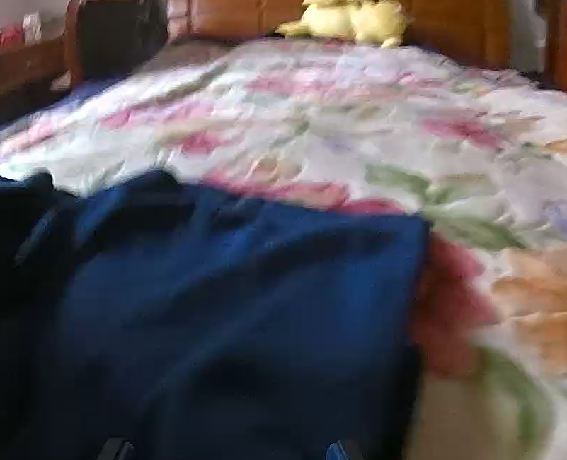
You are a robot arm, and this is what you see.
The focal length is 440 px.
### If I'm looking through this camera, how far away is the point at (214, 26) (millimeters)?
Close to 1777 mm.

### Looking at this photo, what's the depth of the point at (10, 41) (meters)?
Roughly 1.53 m.

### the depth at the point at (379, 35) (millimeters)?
1477 mm from the camera.

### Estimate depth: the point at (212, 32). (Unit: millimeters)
1783 mm from the camera.

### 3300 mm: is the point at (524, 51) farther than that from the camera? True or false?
false

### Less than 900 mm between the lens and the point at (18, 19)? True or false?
false

